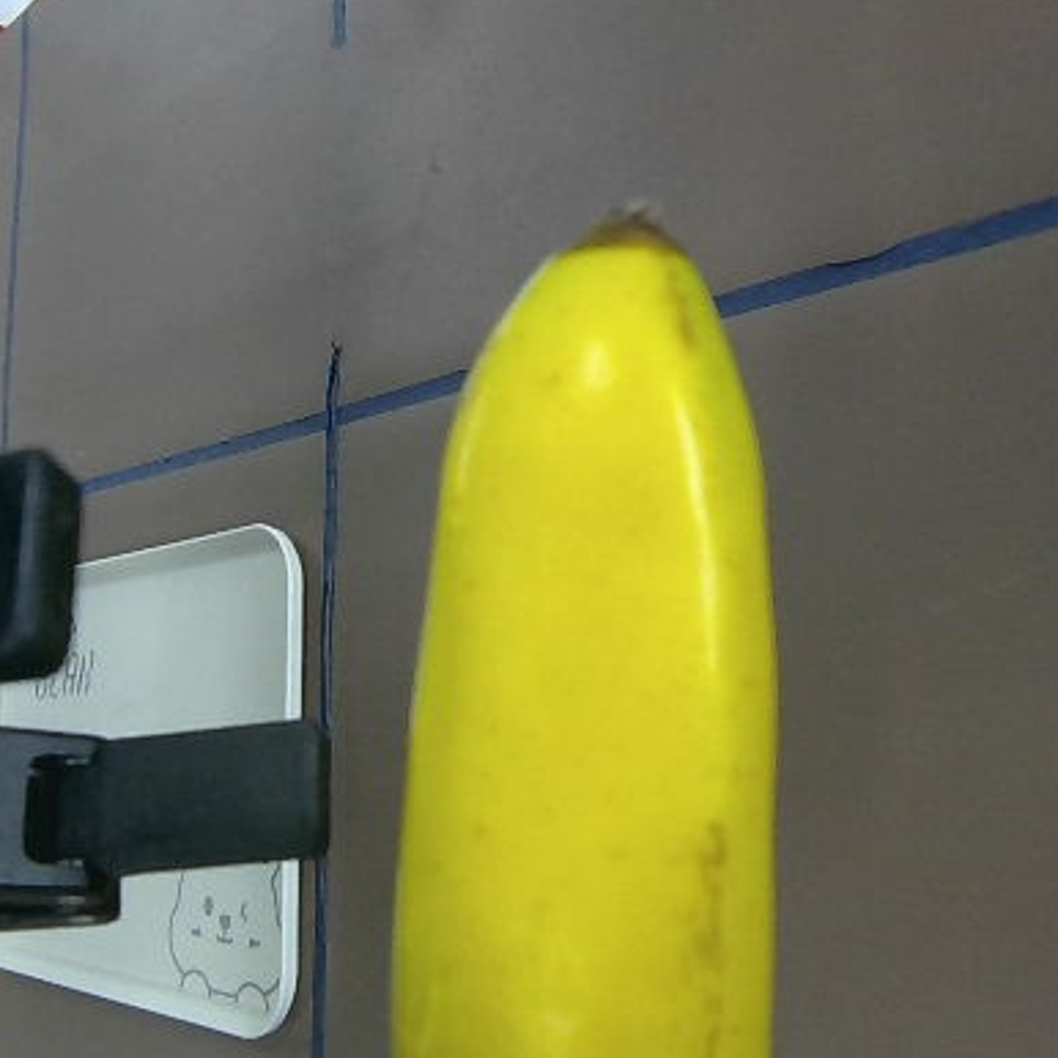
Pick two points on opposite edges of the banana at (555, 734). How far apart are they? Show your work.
Real size ≈ 3.6 cm
Edge pixels: (412, 733), (774, 737)
Size in pixels = √((774 − 412)² + (737 − 733)²) = 362 px
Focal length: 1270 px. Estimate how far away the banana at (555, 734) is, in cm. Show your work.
Depth = focal length × real size / size in pixels = 1270 × 3.6 / 362 = 12.6 cm
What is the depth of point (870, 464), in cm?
43.8
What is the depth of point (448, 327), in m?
0.603
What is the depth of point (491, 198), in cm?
58.9
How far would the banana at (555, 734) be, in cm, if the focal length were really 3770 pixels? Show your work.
Depth = focal length × real size / size in pixels = 3770 × 3.6 / 362 = 37.5 cm
